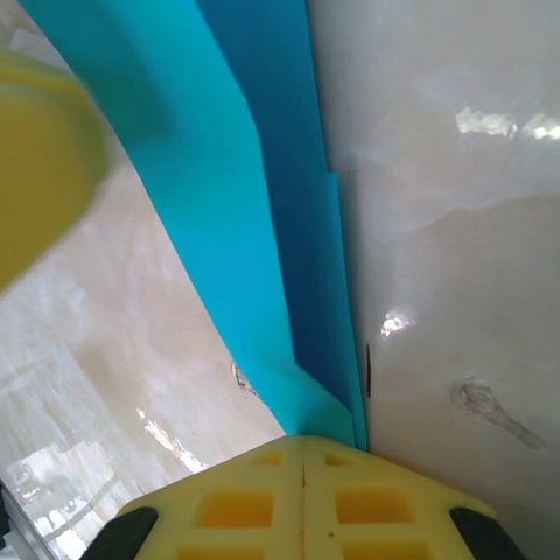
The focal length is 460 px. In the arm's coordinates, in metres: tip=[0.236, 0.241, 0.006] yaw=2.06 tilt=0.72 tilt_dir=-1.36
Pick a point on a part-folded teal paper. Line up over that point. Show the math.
Part-folded teal paper: at (183, 125)
Where the gripper would land: (309, 456)
Gap right in the picture ≈ -0.018 m
Gap up in the picture ≈ 0.065 m
Picture right, in the arm's axes = (cos(yaw), sin(yaw)) = (cos(2.06), sin(2.06)) = (-0.470, 0.883)
Picture up, in the arm's axes = (-sin(yaw), cos(yaw)) = (-0.883, -0.470)
Move = gap right · picture right + gap up · picture up = -0.018 · (-0.470, 0.883) + 0.065 · (-0.883, -0.470) = (-0.049, -0.046) m
Target = tip + move = (0.236, 0.241) + (-0.049, -0.046) = (0.187, 0.195) m
Length of the move = √((-0.049)² + (-0.046)²) = 0.067 m
Lined up already (within 0.02 m)? 0.067 ≥ 0.02, so no
